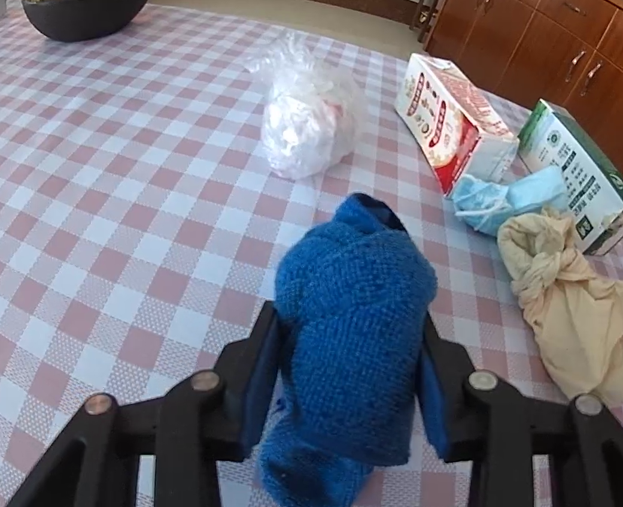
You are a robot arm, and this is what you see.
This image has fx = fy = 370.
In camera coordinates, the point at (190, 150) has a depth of 0.193 meters.
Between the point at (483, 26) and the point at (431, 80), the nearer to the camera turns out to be the point at (431, 80).
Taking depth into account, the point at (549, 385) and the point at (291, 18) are 2.051 meters apart.
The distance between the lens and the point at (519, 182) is 0.182 meters.
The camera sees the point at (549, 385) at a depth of 0.142 meters.
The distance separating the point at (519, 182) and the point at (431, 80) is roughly 0.091 meters.
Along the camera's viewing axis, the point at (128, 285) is 0.136 meters out.
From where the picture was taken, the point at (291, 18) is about 1.687 meters away.
